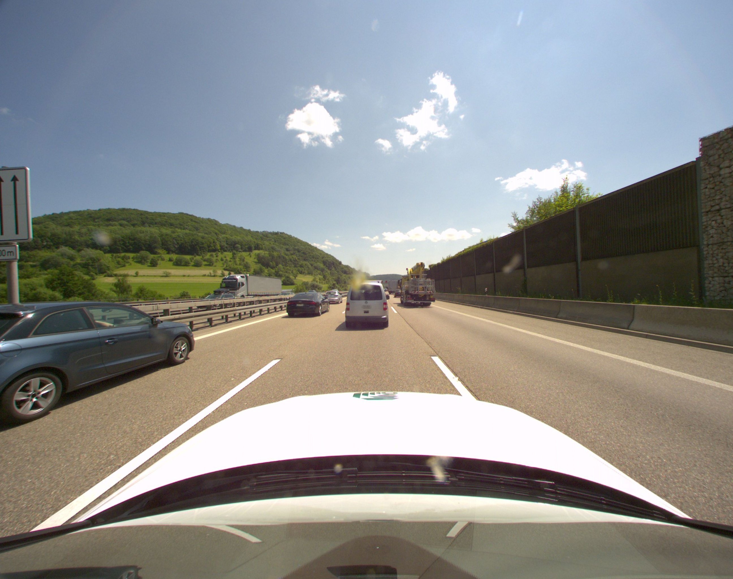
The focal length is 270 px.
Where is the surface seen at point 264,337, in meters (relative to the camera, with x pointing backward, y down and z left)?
(-8.99, 1.61, 3.52)

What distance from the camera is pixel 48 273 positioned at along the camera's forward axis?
56.2 m

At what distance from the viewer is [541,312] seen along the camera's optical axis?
13.7m

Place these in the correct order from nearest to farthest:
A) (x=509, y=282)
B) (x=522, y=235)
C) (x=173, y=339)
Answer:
1. (x=173, y=339)
2. (x=522, y=235)
3. (x=509, y=282)

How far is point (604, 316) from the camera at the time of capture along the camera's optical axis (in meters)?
10.1

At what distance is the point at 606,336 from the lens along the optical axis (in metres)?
8.31

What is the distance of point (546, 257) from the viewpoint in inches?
651

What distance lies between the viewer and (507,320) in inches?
496

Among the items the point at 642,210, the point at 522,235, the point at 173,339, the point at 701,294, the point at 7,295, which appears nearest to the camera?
the point at 173,339

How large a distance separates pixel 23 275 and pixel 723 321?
296ft

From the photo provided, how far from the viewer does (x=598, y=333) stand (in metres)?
8.83

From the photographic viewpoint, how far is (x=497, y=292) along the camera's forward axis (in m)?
19.7

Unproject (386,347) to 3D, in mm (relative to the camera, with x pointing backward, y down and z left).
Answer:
(-7193, 1554, -386)

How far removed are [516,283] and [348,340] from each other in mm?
16581

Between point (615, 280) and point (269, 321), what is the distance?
15794mm

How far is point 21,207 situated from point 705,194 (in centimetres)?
1828

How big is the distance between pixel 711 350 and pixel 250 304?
18.1 m

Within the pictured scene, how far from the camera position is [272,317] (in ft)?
51.6

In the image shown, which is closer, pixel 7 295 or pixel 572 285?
pixel 572 285

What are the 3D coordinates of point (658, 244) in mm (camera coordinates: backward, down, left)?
(-10150, -1570, -10620)

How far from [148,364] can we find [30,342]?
1.88 m

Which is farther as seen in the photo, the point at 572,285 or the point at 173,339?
the point at 572,285

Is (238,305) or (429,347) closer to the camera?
(429,347)
